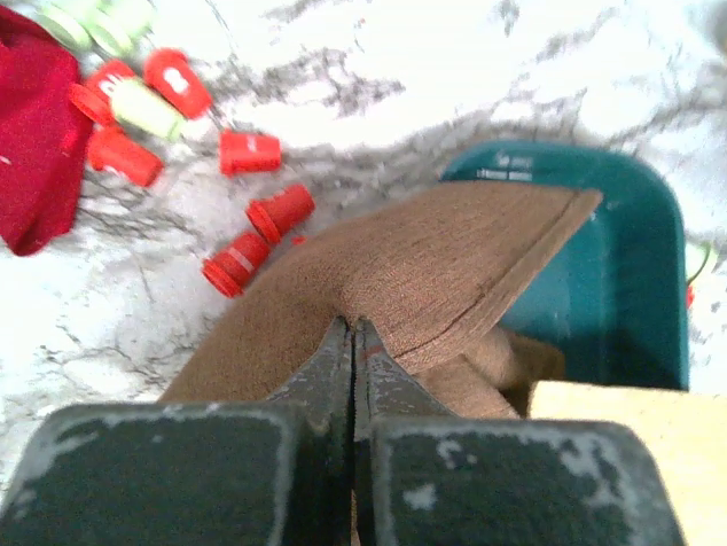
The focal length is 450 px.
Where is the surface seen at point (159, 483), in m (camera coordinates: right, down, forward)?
(-0.015, 0.015, 0.032)

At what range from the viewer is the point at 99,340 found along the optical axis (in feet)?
1.06

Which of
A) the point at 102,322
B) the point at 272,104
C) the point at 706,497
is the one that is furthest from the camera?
the point at 272,104

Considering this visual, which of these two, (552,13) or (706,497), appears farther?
(552,13)

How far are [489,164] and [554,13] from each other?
176 millimetres

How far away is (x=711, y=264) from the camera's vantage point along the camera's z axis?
34.7 cm

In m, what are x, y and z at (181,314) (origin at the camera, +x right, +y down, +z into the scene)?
(-0.133, 0.031, 0.327)

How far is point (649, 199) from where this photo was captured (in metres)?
0.30

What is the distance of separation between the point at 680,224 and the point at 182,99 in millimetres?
349

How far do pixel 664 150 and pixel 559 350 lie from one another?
0.607ft

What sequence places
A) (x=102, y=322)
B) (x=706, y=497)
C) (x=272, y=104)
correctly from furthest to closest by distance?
1. (x=272, y=104)
2. (x=102, y=322)
3. (x=706, y=497)

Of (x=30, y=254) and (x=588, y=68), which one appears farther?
(x=588, y=68)

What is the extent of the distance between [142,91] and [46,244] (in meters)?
0.13

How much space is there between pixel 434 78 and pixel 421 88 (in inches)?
0.55

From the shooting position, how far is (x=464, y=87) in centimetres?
36.1

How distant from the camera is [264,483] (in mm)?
33

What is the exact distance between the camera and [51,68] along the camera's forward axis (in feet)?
1.05

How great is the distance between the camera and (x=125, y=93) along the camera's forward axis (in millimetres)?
316

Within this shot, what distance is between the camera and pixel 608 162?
0.30m

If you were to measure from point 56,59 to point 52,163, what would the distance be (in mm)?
74

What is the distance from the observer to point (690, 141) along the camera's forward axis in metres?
0.36

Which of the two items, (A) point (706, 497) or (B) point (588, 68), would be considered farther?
(B) point (588, 68)

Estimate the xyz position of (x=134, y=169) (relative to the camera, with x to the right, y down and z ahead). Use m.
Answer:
(-0.163, -0.074, 0.318)
